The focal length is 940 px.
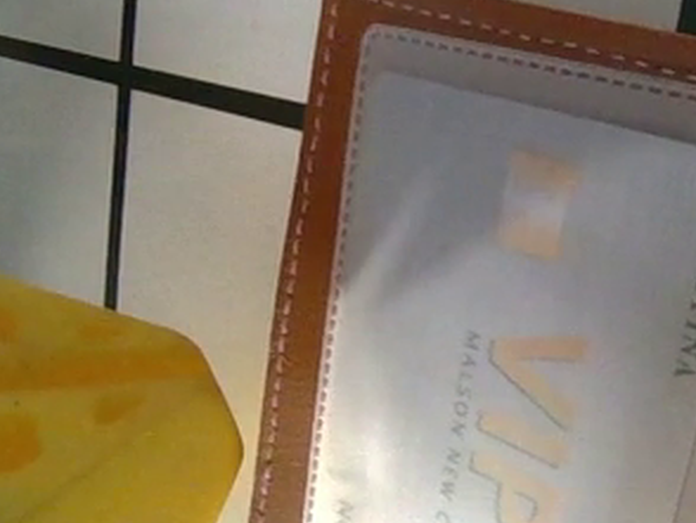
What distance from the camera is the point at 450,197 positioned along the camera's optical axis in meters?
0.118

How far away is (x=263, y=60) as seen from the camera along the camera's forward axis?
0.143 metres

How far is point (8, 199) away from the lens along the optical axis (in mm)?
196

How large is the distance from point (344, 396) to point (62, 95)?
8.3cm

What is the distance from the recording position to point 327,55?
0.130 meters

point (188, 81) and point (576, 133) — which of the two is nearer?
point (576, 133)

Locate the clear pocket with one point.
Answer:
[365, 185]

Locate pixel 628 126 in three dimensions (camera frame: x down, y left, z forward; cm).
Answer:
(-1.5, -3.1, 10.2)

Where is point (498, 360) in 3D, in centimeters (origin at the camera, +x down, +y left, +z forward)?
(1.2, -1.9, 11.4)

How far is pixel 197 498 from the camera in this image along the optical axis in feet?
0.398

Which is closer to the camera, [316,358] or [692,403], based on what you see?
[692,403]

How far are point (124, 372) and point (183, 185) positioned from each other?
0.146 ft

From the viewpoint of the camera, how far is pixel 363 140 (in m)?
0.127

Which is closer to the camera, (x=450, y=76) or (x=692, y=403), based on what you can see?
(x=692, y=403)

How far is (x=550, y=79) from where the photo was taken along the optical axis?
4.24 inches

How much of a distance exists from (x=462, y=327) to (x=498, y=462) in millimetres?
18

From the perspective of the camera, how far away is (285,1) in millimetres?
138

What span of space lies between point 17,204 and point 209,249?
57mm
